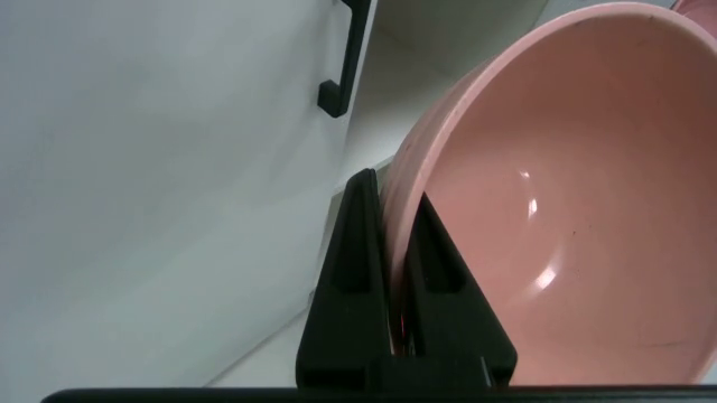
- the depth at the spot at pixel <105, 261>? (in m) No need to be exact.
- About 0.21 m.
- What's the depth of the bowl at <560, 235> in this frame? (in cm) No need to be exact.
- About 18 cm.
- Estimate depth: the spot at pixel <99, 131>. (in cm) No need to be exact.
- About 15 cm.
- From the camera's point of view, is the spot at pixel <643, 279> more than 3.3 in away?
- Yes.
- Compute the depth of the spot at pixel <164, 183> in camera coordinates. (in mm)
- About 202 mm.
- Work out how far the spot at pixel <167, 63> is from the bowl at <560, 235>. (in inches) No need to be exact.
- About 8 in.
